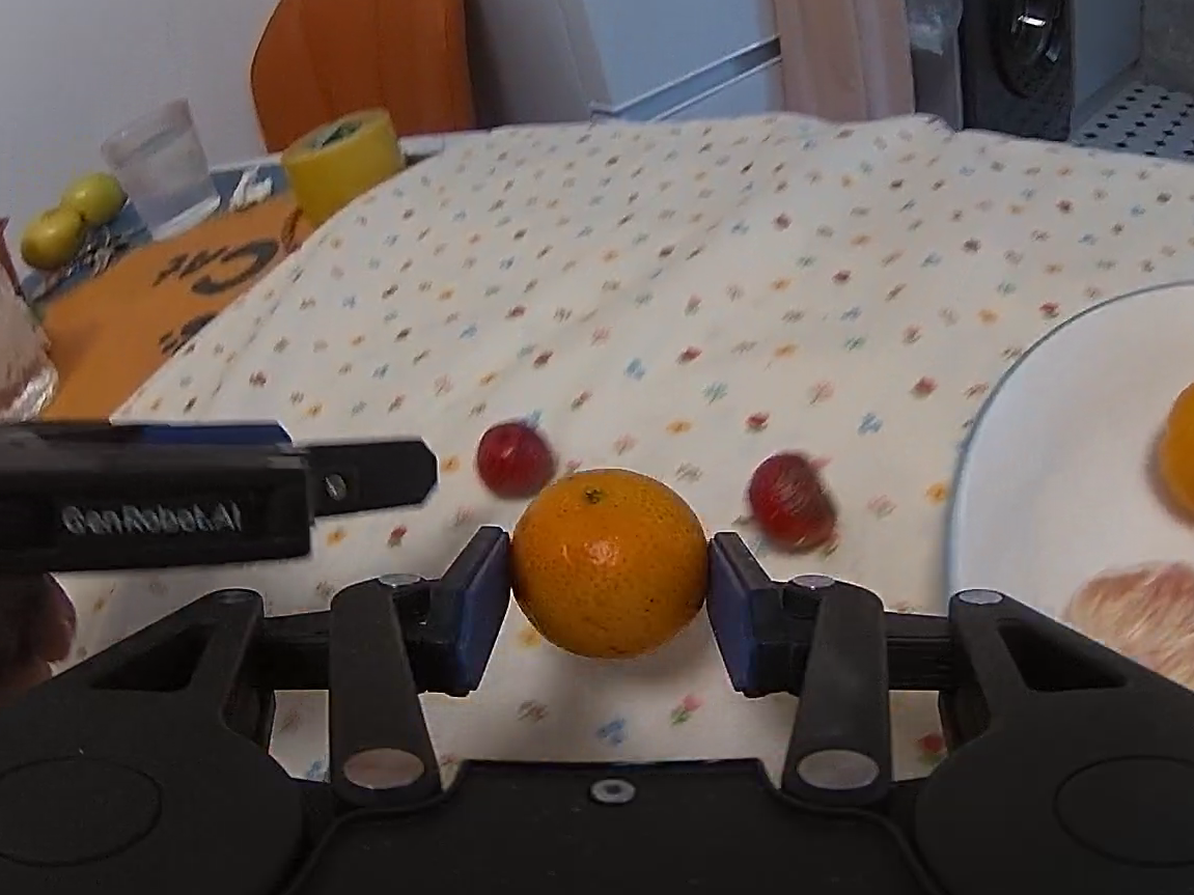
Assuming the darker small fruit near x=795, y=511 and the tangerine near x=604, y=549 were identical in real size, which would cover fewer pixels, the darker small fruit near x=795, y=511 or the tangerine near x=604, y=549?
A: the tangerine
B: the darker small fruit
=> B
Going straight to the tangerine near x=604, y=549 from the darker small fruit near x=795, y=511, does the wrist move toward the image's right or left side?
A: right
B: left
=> B
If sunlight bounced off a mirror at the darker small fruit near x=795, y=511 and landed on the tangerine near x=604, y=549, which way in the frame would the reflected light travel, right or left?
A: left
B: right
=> A
